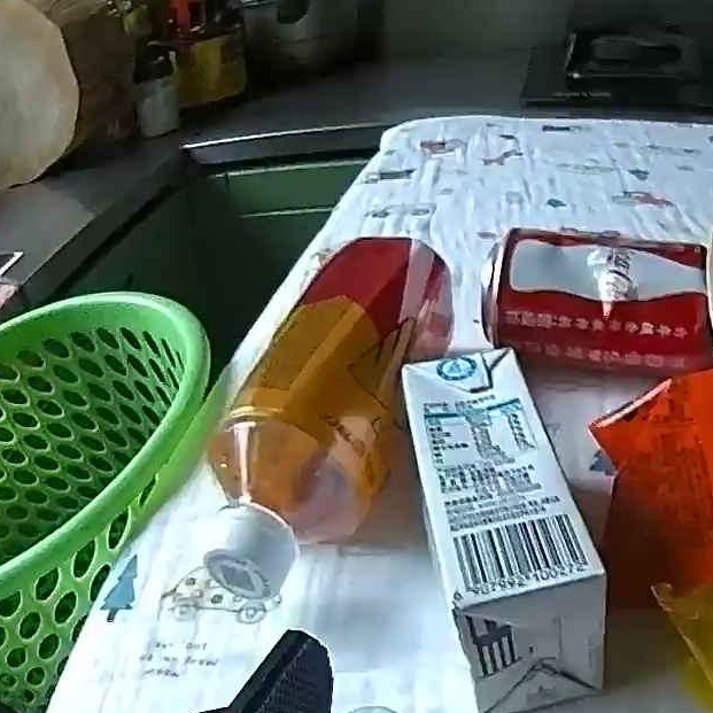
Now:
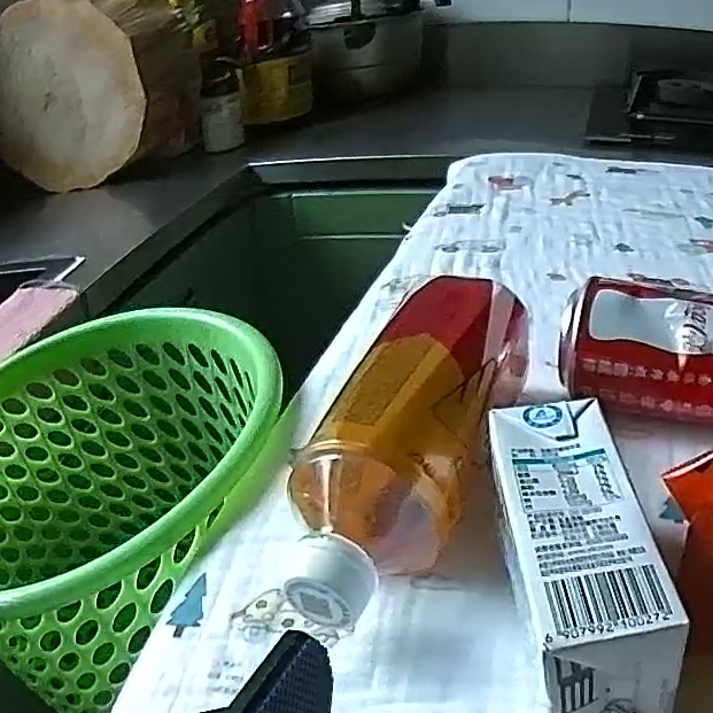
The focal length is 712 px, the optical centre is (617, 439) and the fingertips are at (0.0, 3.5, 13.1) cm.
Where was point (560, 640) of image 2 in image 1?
[470, 596]
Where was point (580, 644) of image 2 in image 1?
[491, 600]
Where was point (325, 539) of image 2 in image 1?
[242, 508]
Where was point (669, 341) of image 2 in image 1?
[593, 289]
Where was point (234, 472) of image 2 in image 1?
[163, 450]
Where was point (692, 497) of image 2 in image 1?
[619, 447]
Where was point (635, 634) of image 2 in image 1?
[549, 587]
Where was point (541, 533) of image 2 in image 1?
[451, 487]
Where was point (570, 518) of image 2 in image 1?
[482, 470]
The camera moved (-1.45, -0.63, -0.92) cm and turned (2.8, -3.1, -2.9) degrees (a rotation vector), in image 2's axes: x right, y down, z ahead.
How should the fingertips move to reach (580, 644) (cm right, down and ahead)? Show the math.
In image 1: (491, 600)
Lens distortion: small
Corrected for the turn = (491, 600) rotated by (-2.8, 3.1, 2.9) degrees = (520, 630)
Parallax in x = 520 − 580 = -60 px
Pixels from centre = 520 − 617 = -97 px
Depth = (focal length × move right − pixels from centre × move ahead) ÷ parallax = (712 × (-1.45) − (-97) × (-0.92)) ÷ (-60) = (-1032.4 − 89.24) ÷ (-60) = -1121.64 ÷ (-60) = 18.7 cm
Right of the camera ≈ -1.0 cm
Down from the camera ≈ 5.6 cm
From the fingertips = (right, down, depth) − fingertips = (-1.0, 5.6, 18.7) − (0.0, 3.5, 13.1) = (-1.0, 2.1, 5.6) cm
Between the fingers? no
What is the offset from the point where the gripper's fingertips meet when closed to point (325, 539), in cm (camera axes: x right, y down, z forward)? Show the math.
In image 1: (242, 508)
Lens distortion: too large to triangulate
Depth by eye ≈ 22.1 cm
Right of the camera ≈ -9.7 cm
Down from the camera ≈ 3.3 cm
From the fingertips = (right, down, depth) − fingertips = (-9.7, 3.3, 22.1) − (0.0, 3.5, 13.1) = (-9.7, -0.2, 9.0) cm
Between the fingers? no
